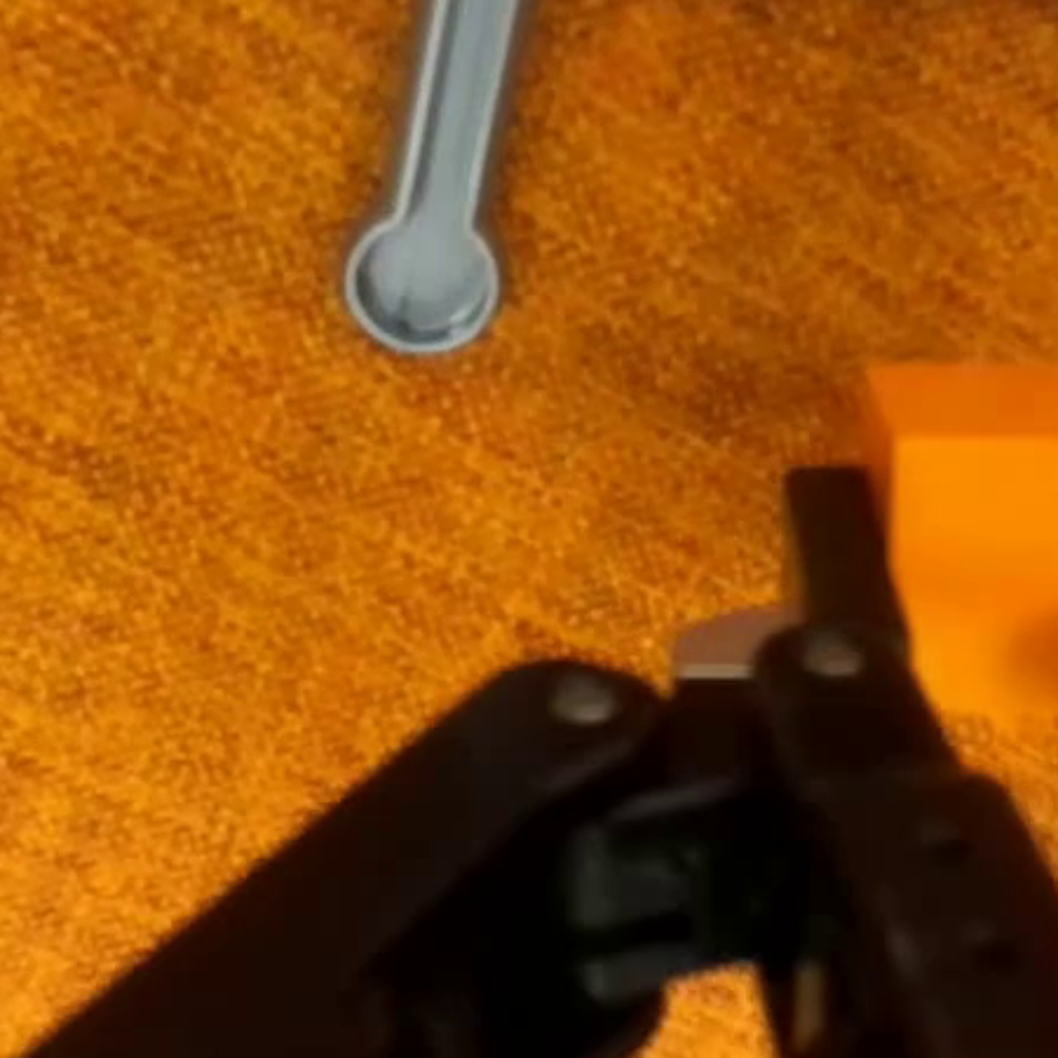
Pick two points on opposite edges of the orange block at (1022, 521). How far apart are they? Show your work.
Real size ≈ 3.2 cm
Opposite edges: (1019, 710), (1025, 367)
Apparent size = √((1025 - 1019)² + (710 - 367)²) = 343 px
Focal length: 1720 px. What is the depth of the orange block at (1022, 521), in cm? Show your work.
Distance = focal length × real size / apparent size = 1720 × 3.2 / 343 = 16.0 cm
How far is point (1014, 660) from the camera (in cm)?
15.3
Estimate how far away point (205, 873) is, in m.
0.206
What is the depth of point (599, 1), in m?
0.169
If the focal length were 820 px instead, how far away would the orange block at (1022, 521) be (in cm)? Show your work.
Distance = focal length × real size / apparent size = 820 × 3.2 / 343 = 7.7 cm
